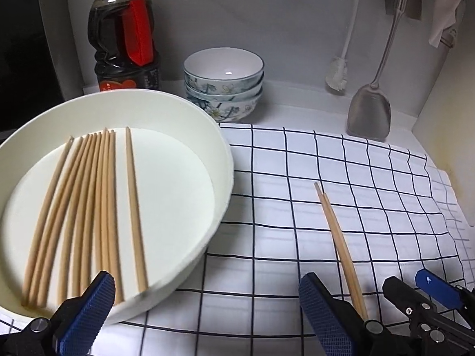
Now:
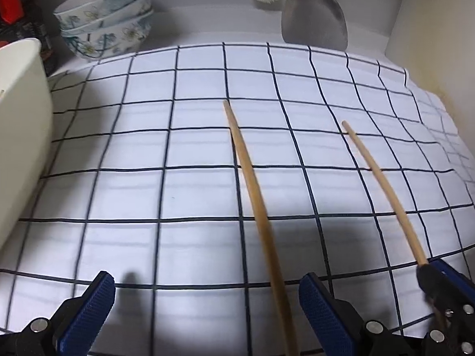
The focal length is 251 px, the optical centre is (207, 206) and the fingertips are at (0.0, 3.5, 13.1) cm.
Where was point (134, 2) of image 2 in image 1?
[256, 85]
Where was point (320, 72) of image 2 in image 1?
[372, 161]
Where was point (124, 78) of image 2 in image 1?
[249, 150]
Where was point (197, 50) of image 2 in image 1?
[298, 135]
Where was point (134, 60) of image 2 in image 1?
[253, 134]
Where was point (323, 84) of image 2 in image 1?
[374, 171]
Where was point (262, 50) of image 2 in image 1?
[339, 142]
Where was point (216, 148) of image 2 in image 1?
[318, 217]
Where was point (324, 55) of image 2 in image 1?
[375, 147]
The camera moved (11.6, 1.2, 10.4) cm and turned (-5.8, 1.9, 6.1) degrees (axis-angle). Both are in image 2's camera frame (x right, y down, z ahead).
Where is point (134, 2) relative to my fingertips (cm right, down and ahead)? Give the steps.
In image 1: (256, 85)
Lens distortion: too large to triangulate
Depth by eye ≈ 19.1 cm
Right of the camera ≈ -7.8 cm
Down from the camera ≈ -21.6 cm
From the fingertips = (right, down, depth) − fingertips = (-7.8, -21.6, 19.1) − (0.0, 3.5, 13.1) = (-7.8, -25.1, 6.0) cm
If I closed now, would that point be between the fingertips? no
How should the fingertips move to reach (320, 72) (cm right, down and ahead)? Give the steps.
In image 1: (372, 161)
Lens distortion: too large to triangulate
Depth by eye ≈ 21.7 cm
Right of the camera ≈ 11.8 cm
Down from the camera ≈ -14.1 cm
From the fingertips = (right, down, depth) − fingertips = (11.8, -14.1, 21.7) − (0.0, 3.5, 13.1) = (11.8, -17.6, 8.6) cm
If I closed now, would that point be between the fingertips? no
